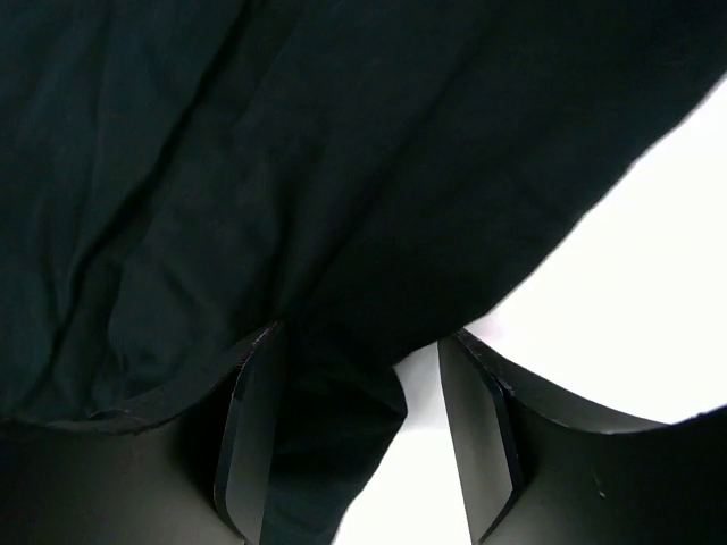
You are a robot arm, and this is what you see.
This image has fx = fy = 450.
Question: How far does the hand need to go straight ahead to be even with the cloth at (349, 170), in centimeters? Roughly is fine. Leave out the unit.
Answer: 3

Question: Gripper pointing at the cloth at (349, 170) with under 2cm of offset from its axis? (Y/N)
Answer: N

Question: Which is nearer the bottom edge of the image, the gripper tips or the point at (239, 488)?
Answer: the point at (239, 488)

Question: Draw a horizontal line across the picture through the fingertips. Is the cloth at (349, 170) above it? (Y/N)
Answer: Y

